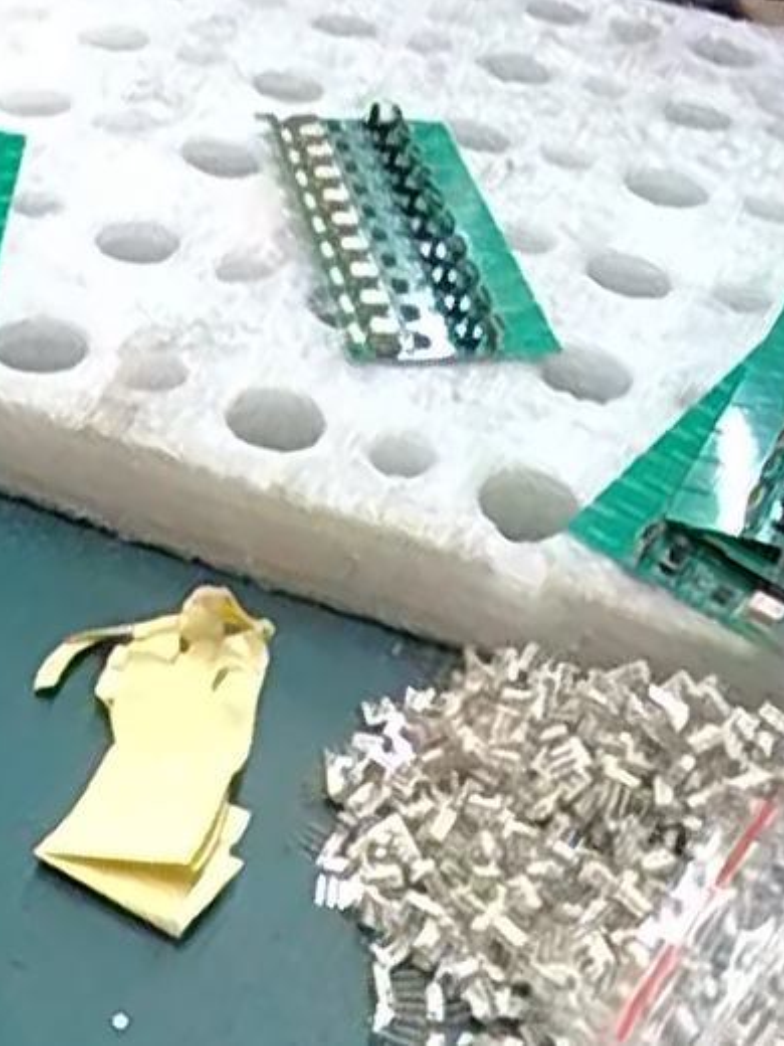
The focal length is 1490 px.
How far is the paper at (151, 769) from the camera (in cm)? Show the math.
Edge pixels: (215, 585), (171, 937)
Physical size: about 8.0 cm
Apparent size = sqrt((215 - 171)^2 + (937 - 585)^2) = 355 px
Depth = focal length * physical size / apparent size = 1490 * 8.0 / 355 = 33.6 cm
